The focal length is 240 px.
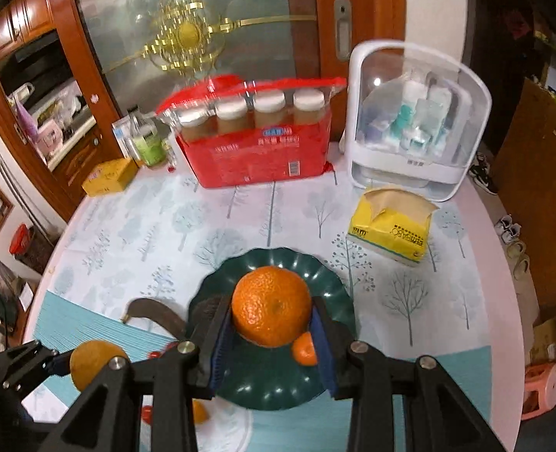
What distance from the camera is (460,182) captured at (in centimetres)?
36.5

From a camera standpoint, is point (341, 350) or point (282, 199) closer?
point (341, 350)

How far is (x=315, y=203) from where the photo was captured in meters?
0.457

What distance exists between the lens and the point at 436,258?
355 mm

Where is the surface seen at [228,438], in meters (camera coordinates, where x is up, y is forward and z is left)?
(-0.286, 0.218, 0.066)

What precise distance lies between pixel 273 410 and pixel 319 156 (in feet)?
1.431

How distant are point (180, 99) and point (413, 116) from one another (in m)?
0.428

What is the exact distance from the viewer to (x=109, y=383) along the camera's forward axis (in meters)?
0.049

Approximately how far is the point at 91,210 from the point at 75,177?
956mm

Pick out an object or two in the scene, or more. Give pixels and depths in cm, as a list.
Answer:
- green plate (271, 392): 25.2 cm
- bright orange (271, 304): 10.4 cm
- yellow tissue pack (389, 229): 33.8 cm
- small mandarin (306, 348): 26.3 cm

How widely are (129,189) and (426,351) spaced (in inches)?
29.89

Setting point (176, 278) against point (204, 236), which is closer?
point (176, 278)

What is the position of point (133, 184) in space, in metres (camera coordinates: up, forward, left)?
(0.122, 0.572, 0.407)

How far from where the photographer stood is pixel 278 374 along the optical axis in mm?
271

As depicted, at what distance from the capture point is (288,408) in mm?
226

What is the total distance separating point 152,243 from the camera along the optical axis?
1.427 ft

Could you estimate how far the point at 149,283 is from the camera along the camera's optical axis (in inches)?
14.90

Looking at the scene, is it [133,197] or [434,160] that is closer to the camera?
[434,160]
